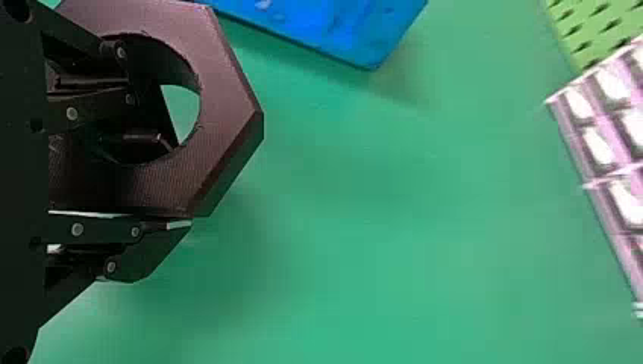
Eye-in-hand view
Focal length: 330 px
Judging by depth only, is the point at (364, 119) nearer to the viewer than the point at (387, 323)? No.
The point at (387, 323) to the point at (364, 119), how far? Around 19.5 centimetres.
Less than 53 centimetres between the lens and the point at (364, 65)? Yes.
Say the depth of the point at (452, 299). Around 28.0 centimetres.
